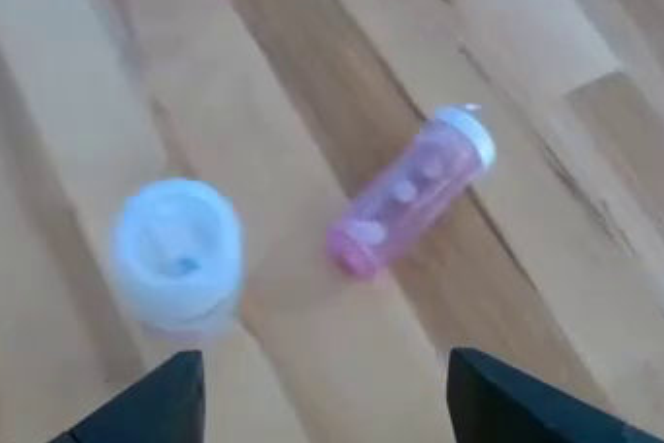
Input: If the arm jogs its gripper a bit to the left in the camera image, does that move it toward or away from the pink bottle at (447, 158)?
Output: away from
Input: If someone looks at this photo as it is, which side, left or right, should they search for the pink bottle at (447, 158)?
Output: right
Input: Which of the white cap at (179, 230) or the pink bottle at (447, 158) has the larger y coordinate if y increases downward in the image?
Output: the white cap
